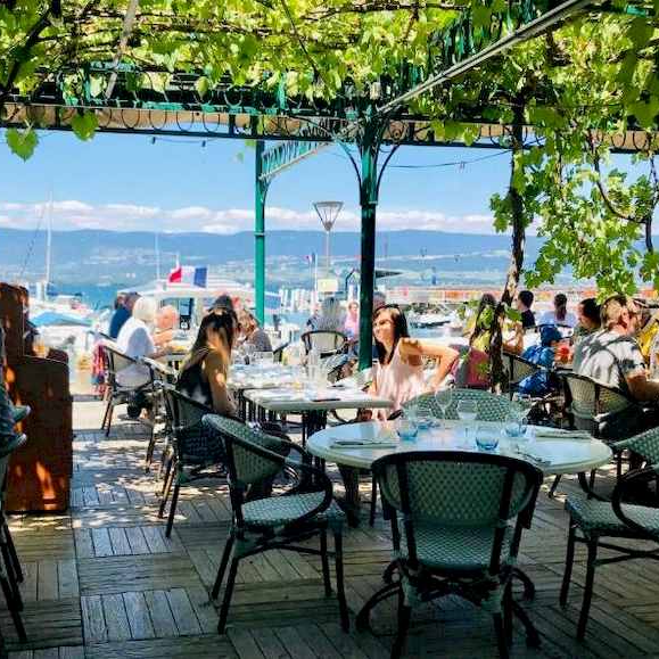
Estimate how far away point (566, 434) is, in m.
4.070
